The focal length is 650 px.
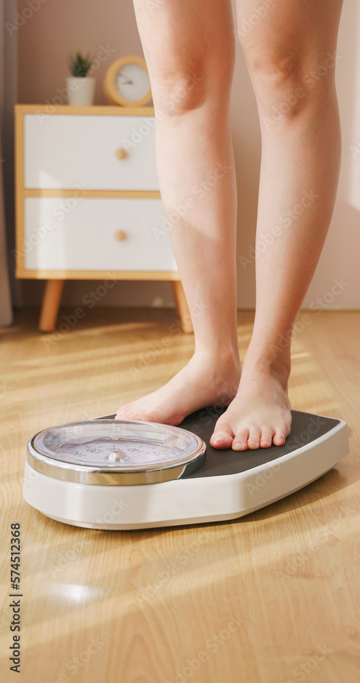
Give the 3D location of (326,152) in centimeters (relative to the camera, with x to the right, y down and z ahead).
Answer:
(20, -26, 89)

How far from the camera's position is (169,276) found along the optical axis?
1.88m

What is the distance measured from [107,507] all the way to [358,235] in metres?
1.88

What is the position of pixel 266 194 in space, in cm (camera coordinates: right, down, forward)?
(12, -21, 91)

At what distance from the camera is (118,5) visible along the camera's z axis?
2223 mm

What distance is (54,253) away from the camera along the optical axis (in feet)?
6.17

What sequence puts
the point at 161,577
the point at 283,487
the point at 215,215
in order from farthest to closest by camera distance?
the point at 215,215
the point at 283,487
the point at 161,577

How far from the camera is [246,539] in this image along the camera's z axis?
73 centimetres

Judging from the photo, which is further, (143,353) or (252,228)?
(252,228)

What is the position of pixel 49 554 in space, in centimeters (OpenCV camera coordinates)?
(-14, 23, 69)

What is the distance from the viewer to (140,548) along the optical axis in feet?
2.32

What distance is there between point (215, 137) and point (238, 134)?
4.49ft

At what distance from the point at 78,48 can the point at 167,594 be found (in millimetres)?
2100

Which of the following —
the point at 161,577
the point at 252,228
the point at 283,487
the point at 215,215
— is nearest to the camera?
the point at 161,577

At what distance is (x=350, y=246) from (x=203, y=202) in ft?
4.90

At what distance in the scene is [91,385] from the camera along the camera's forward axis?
4.53 feet

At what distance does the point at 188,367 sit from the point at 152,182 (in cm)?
97

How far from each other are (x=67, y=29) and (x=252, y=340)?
177 centimetres

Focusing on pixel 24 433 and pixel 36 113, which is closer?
pixel 24 433

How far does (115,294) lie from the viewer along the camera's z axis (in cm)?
238

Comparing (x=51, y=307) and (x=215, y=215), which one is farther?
(x=51, y=307)

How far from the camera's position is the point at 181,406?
973 mm

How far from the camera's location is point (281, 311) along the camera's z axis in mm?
908
